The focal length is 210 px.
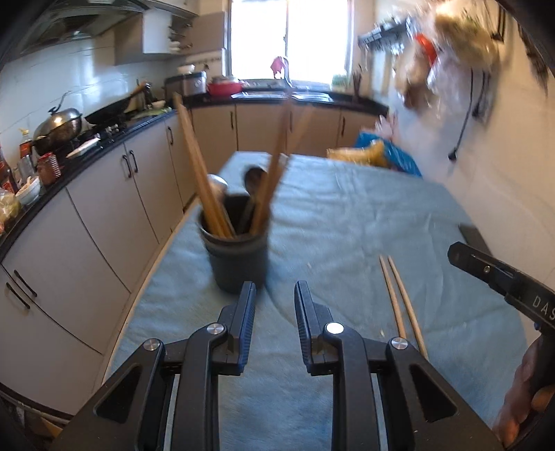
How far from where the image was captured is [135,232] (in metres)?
0.98

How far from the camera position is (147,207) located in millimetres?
1067

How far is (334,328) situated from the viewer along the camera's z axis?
0.08 metres

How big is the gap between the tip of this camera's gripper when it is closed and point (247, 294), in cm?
2.8

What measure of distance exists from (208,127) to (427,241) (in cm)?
158.5

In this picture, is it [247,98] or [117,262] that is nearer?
[117,262]

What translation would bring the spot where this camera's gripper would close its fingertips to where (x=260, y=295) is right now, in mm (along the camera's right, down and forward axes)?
(-19, 45, 132)

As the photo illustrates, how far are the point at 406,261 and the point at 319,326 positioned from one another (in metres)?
0.31

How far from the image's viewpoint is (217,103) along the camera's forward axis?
1298 mm

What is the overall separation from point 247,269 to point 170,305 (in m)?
0.12

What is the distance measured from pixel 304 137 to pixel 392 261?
1334mm

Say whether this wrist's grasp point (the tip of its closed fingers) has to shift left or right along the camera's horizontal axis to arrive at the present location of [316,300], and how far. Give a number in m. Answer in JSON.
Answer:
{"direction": "right", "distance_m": 0.052}

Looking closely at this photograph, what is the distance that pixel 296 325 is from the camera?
234mm

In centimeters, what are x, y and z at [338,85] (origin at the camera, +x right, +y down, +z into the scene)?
(57.6, -134.9, 156.3)

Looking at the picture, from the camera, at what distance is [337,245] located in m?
0.34

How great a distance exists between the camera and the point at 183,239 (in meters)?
0.33

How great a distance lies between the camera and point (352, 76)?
55.59 inches

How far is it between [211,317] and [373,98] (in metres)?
1.95

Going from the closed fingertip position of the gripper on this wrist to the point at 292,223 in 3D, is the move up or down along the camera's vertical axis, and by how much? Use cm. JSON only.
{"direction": "up", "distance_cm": 5.0}

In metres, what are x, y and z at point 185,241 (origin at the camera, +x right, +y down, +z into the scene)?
(-0.146, 0.015, 0.323)

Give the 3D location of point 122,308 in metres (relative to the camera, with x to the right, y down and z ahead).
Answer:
(-0.803, 0.398, 0.857)

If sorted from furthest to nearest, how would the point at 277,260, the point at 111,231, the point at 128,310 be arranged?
the point at 128,310 → the point at 111,231 → the point at 277,260

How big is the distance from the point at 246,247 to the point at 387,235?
27.9 cm

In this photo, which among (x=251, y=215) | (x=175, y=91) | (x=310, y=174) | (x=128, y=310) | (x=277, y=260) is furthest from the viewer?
(x=175, y=91)

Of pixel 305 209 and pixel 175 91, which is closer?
pixel 305 209

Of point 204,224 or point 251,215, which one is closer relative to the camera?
point 204,224

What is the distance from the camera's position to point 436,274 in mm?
287
